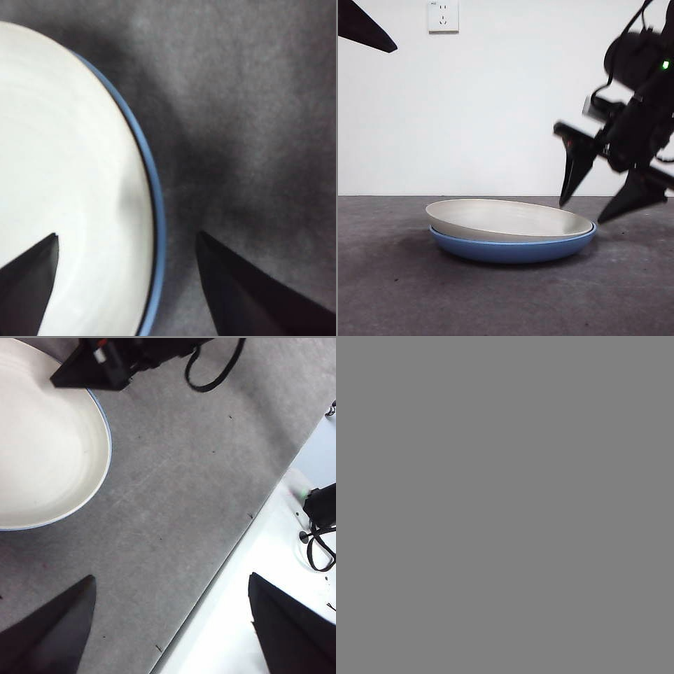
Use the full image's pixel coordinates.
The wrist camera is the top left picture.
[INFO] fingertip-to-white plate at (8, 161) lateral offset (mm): left: 67
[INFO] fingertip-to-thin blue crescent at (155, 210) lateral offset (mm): right: 11
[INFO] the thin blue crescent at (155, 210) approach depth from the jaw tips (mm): 9
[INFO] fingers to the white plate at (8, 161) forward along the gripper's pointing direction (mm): 64
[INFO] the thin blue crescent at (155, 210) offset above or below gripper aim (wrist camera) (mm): up: 9
